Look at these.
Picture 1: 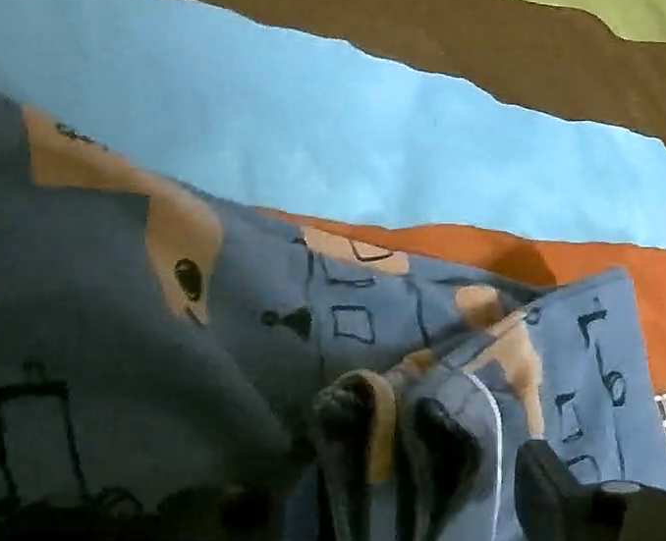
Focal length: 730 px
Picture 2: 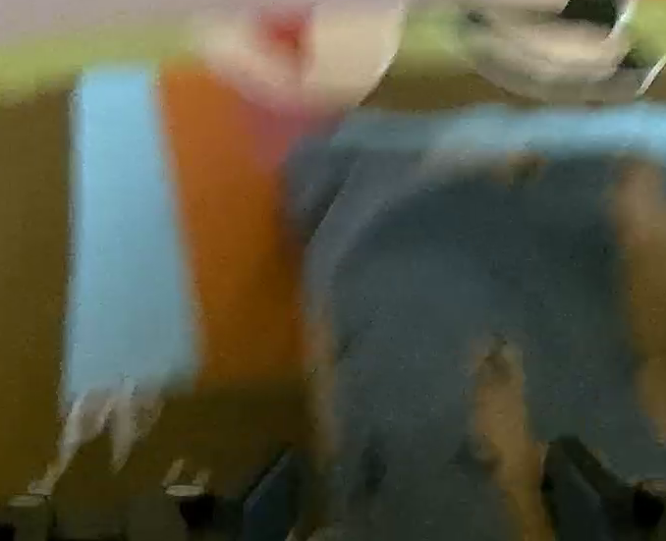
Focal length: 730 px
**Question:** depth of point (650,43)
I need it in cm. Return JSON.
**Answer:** {"answer_cm": 41.0}

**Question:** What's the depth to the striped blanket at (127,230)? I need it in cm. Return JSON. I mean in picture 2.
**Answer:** {"answer_cm": 29.3}

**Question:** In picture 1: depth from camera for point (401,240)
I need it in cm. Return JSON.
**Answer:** {"answer_cm": 20.8}

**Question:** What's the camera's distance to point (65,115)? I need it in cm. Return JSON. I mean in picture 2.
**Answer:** {"answer_cm": 33.9}

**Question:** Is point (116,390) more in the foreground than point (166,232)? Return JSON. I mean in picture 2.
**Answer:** {"answer": true}

